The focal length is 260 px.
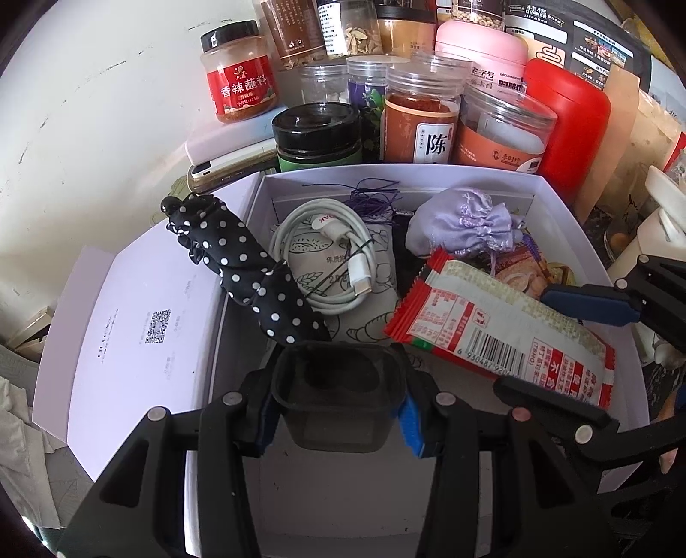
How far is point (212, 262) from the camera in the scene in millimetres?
109

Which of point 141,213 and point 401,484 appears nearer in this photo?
point 401,484

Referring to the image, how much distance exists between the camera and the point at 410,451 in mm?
114

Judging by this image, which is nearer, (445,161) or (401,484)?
(401,484)

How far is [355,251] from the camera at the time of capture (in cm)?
13.1

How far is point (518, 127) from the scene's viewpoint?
0.463 ft

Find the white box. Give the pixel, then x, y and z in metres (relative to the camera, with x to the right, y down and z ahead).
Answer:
[402, 180], at (0.045, -0.068, 0.174)

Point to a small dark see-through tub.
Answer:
(338,429)

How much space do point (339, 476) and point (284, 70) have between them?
0.344m

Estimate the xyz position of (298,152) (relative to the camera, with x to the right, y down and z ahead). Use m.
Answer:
(-0.030, -0.092, 0.180)

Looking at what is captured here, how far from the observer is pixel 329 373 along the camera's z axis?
9.0 centimetres

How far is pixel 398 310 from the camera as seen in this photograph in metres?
0.121

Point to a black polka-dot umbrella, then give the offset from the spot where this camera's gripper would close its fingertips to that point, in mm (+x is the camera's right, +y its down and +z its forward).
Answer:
(240, 274), offset (-40, -35, -27)

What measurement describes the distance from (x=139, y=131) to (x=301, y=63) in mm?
216

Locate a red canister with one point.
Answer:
(565, 120)

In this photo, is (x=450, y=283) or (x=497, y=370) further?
(x=450, y=283)

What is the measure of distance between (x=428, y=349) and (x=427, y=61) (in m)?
0.228

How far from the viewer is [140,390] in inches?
3.73

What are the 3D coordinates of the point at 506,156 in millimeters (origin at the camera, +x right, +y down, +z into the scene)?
(131, -94, 159)

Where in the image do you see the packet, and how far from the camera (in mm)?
(492, 326), 106 mm

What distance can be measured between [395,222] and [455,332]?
0.308 feet

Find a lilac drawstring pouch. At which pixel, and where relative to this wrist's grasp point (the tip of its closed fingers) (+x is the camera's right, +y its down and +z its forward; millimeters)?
[463, 223], offset (69, -64, 2)

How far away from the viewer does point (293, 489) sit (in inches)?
4.15
